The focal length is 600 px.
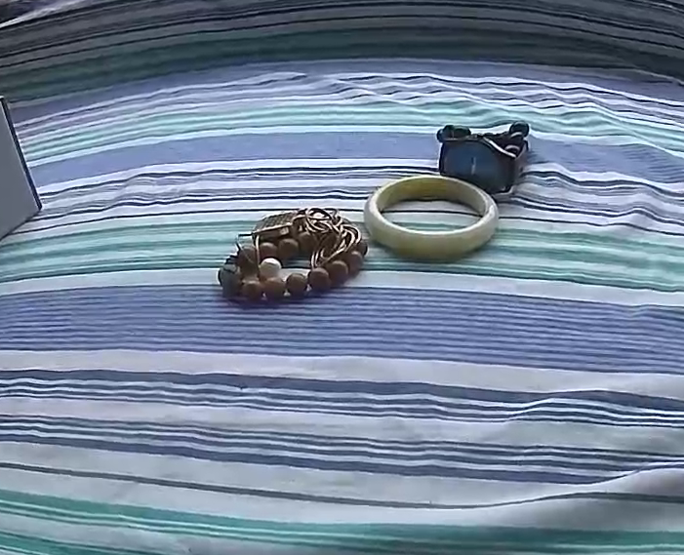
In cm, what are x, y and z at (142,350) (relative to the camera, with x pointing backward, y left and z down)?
(-28.6, 9.9, 3.3)

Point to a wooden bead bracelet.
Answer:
[292,275]

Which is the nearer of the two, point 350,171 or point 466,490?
point 466,490

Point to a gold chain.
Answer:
(321, 231)

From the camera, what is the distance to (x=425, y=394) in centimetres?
24.6

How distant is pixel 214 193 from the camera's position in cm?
40.9

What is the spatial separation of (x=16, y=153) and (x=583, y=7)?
0.570 meters

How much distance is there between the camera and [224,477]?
221mm

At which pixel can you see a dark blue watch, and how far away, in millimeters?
[482, 155], 365 millimeters

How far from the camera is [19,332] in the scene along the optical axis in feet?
1.017

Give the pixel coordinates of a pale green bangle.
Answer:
(430, 218)

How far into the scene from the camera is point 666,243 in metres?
0.332

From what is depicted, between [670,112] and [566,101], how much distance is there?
0.110 meters

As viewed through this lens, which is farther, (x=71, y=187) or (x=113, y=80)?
(x=113, y=80)

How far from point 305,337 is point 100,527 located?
128 millimetres

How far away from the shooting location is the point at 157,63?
2.218ft

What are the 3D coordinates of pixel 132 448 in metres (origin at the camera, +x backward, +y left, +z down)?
(-0.237, 0.090, 0.069)

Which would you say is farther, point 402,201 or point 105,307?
point 402,201

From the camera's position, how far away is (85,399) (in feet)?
0.862

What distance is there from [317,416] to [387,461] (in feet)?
0.123

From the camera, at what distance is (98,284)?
338mm
